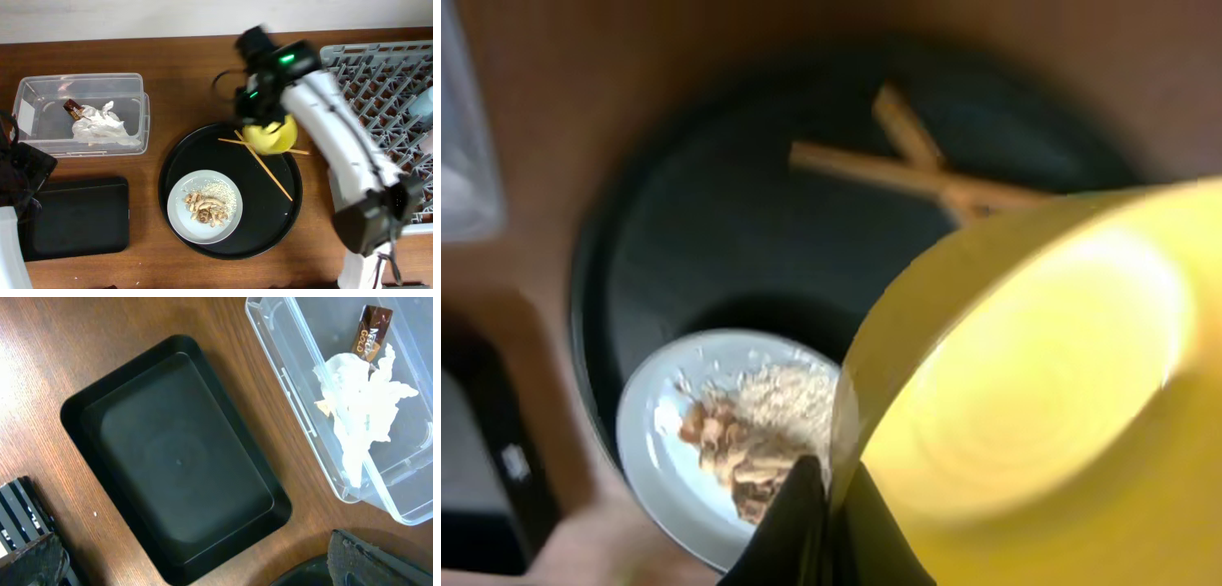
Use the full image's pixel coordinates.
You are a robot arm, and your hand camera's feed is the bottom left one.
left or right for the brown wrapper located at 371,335 right
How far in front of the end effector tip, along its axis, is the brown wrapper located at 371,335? 12.4 inches
